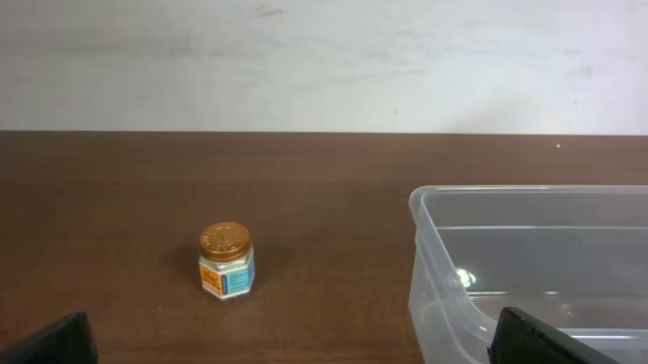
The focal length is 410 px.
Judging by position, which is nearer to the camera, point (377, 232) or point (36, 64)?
point (377, 232)

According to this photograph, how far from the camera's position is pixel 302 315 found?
323mm

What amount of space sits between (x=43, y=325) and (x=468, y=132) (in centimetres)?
59.9

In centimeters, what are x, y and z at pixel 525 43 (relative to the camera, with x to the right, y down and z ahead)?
(28.4, -19.5, 59.8)

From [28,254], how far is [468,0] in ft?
1.961

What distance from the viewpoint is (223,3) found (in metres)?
0.544

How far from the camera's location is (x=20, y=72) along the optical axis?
567 millimetres

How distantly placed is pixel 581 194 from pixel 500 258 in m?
0.072

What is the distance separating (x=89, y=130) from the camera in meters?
0.616

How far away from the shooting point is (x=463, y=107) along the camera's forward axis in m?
0.639

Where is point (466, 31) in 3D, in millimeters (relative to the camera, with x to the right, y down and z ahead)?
(196, -209, 584)

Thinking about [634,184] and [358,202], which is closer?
[358,202]

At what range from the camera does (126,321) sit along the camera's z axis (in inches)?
12.04

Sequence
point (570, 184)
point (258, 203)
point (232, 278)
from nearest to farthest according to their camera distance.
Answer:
point (232, 278), point (258, 203), point (570, 184)

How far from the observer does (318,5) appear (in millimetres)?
555

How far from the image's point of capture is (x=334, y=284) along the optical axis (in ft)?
1.164

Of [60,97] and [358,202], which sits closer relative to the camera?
[358,202]

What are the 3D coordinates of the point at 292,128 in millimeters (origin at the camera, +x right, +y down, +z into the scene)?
(-50, -82, 638)

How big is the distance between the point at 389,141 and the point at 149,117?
366 millimetres

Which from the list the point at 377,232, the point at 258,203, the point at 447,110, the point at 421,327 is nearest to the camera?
the point at 421,327

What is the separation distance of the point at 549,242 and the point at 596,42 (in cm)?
43.0

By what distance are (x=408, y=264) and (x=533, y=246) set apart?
0.104 meters

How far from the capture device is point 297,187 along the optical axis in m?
0.495
